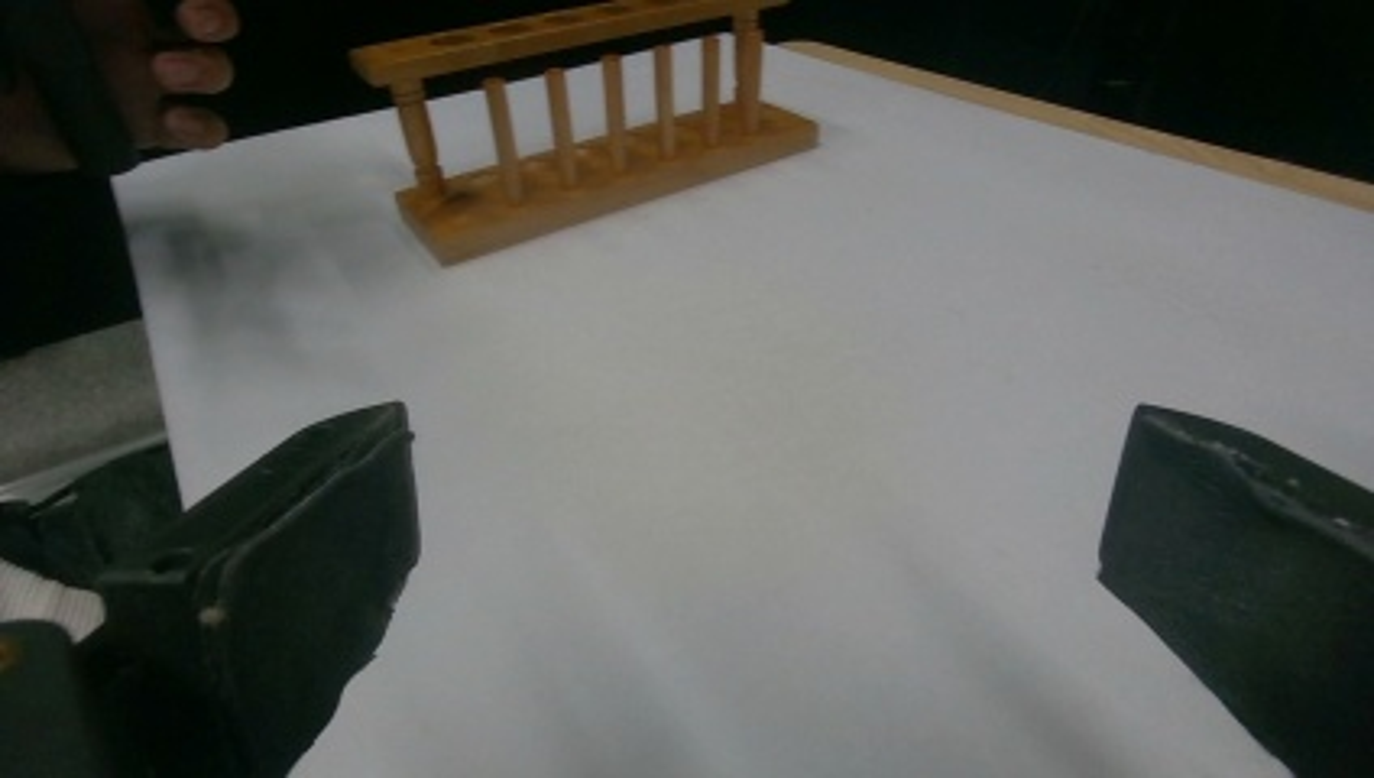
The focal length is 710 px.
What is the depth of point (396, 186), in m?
0.41
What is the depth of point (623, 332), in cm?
28.6
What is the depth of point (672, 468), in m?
0.23
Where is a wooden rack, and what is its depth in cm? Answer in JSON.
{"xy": [474, 212], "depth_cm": 34.5}
